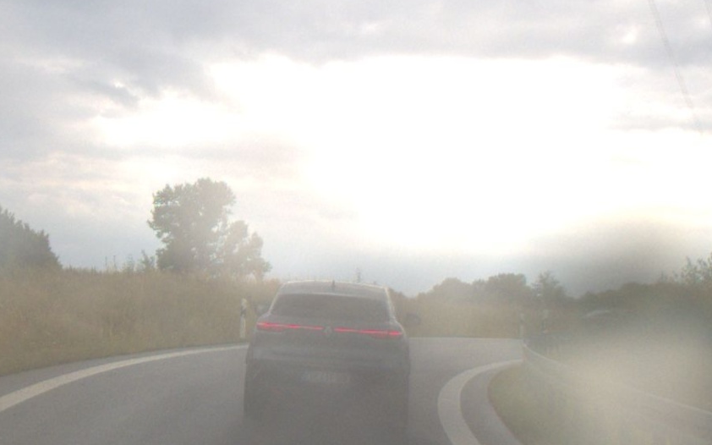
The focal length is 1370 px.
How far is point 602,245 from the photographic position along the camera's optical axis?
923 centimetres

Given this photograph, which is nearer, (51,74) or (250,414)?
(250,414)

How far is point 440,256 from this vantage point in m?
13.7

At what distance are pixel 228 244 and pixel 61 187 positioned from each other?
32.5 ft

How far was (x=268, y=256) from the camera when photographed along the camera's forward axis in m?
13.7

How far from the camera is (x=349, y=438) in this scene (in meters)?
13.5

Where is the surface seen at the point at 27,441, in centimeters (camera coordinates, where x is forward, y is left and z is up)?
(1122, 275, -175)

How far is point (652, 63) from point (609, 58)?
10.6 inches

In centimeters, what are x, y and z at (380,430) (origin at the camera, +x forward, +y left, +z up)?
(1354, -23, -195)

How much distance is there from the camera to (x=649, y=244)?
9.11 meters

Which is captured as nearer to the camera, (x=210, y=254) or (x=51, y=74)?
(x=210, y=254)

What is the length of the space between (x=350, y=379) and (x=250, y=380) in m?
0.98

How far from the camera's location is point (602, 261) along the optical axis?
30.3 feet

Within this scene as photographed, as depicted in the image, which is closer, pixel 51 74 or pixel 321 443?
pixel 321 443

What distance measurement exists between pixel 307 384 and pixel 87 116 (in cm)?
1011

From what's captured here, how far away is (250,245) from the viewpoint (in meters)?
13.6

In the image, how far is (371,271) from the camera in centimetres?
1372

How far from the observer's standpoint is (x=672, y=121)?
906cm

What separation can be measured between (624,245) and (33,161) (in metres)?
15.0

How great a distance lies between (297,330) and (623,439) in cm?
429

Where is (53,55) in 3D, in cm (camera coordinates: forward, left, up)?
(2264, 507, 269)
